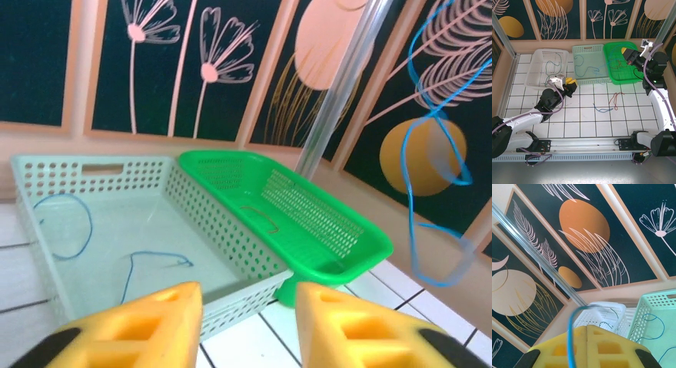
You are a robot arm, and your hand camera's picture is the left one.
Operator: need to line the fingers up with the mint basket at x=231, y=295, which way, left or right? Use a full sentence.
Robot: Relative to the gripper, the mint basket at x=231, y=295 is on the left.
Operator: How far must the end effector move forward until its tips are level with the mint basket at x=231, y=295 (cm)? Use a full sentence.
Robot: The mint basket at x=231, y=295 lies ahead of the gripper tips, along the gripper axis, by 16.2 cm.
